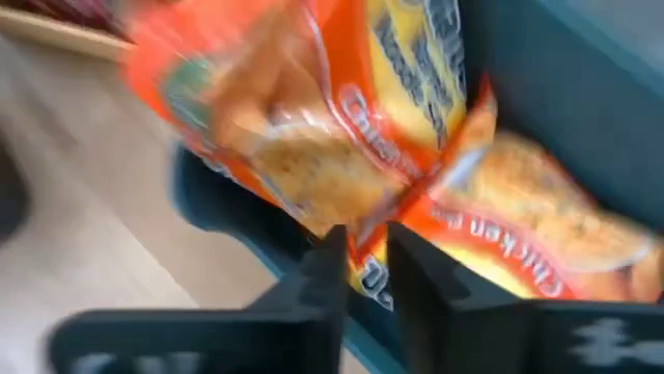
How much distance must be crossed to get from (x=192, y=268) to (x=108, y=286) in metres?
0.05

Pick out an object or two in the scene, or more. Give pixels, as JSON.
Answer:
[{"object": "orange packet", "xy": [342, 124]}]

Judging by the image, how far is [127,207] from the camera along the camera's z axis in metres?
0.19

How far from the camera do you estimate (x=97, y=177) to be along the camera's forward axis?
195mm

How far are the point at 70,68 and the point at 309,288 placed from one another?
0.746ft

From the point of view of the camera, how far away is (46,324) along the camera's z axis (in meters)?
0.18

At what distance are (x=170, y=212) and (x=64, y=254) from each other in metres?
0.06

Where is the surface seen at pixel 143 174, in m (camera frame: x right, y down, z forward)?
(-0.108, -0.008, 0.195)

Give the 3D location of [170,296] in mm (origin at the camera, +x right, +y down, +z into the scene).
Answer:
(-88, 60, 184)

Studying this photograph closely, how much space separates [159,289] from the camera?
18.5cm

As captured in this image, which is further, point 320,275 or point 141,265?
point 141,265

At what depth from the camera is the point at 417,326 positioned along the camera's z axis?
0.08m

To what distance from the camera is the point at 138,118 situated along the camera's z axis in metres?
0.20

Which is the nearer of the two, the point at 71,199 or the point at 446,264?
the point at 446,264

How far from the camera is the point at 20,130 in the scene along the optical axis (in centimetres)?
19.9

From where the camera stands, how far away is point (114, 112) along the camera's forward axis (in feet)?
0.66

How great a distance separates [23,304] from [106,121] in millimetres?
111
